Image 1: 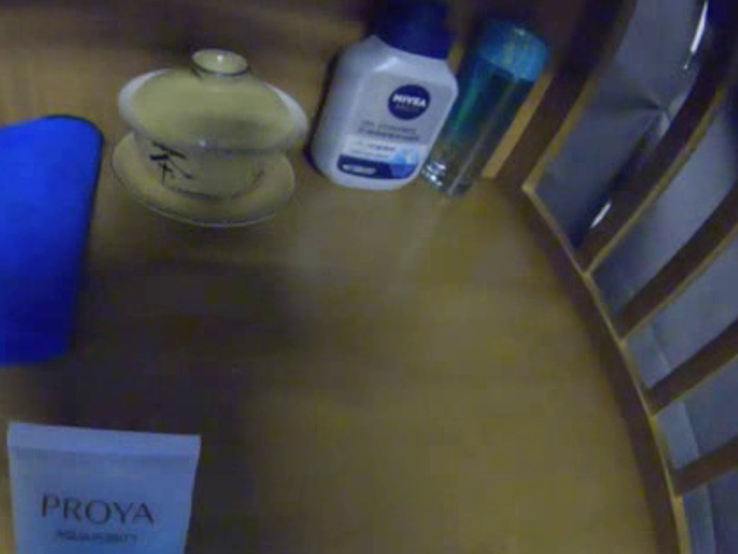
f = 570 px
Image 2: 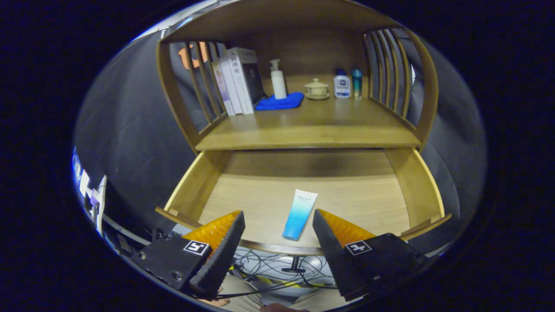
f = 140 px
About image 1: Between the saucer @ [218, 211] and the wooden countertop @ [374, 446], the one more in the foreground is the wooden countertop.
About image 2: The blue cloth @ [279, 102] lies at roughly 389mm from the camera.
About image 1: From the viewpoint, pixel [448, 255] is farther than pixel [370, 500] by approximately 111mm.
